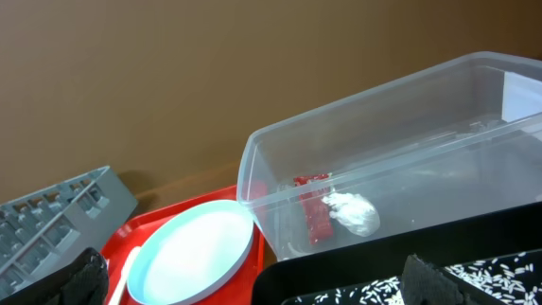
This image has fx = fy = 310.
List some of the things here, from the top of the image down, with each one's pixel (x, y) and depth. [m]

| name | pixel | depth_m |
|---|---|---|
| crumpled white plastic | [355, 212] | 0.285 |
| red packet | [317, 216] | 0.288 |

